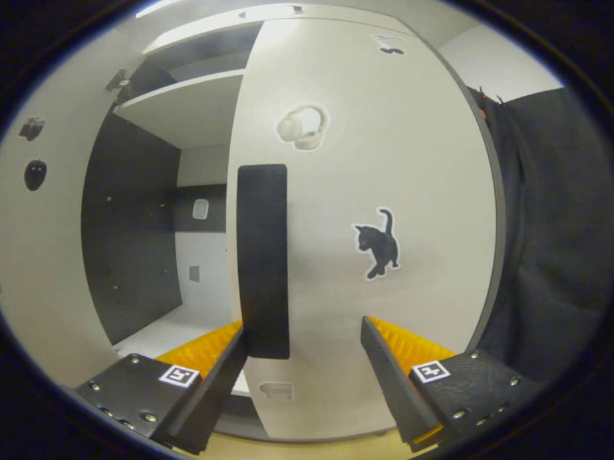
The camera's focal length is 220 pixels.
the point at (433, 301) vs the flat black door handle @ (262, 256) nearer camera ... flat black door handle @ (262, 256)
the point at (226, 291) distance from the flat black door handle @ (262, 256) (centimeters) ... 37.7
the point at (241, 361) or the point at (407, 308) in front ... point at (241, 361)
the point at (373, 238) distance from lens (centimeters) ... 15.1
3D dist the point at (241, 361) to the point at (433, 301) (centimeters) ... 16.4
